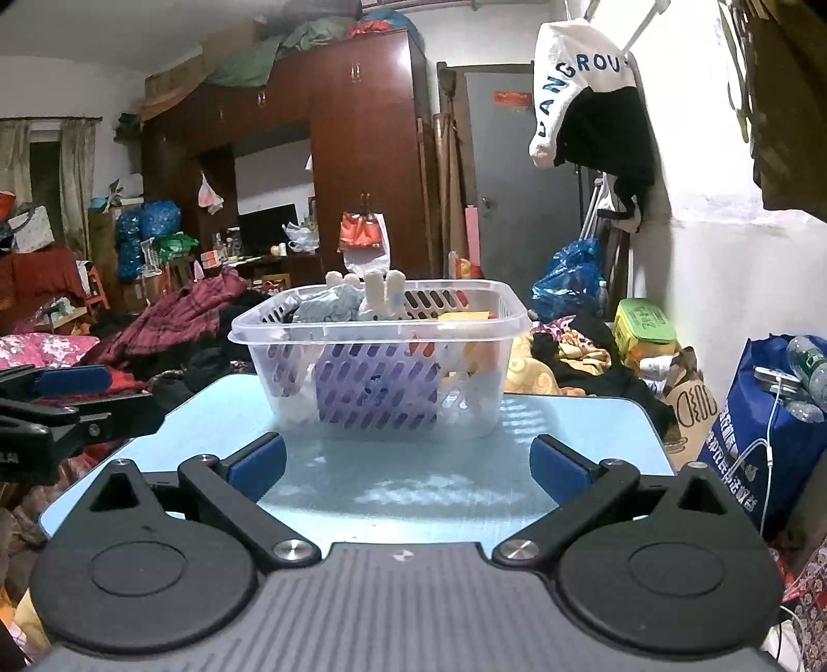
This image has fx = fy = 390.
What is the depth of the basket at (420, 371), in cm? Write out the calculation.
Real size: about 24.2 cm
Edge pixels: (252, 359), (508, 359)
Size in the image = 508 - 252 = 256 px
Distance from the camera = focal length * real size / size in the image = 390 * 24.2 / 256 = 36.9 cm
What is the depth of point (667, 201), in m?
1.00
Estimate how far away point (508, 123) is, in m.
2.34
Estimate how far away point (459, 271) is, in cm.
265.6
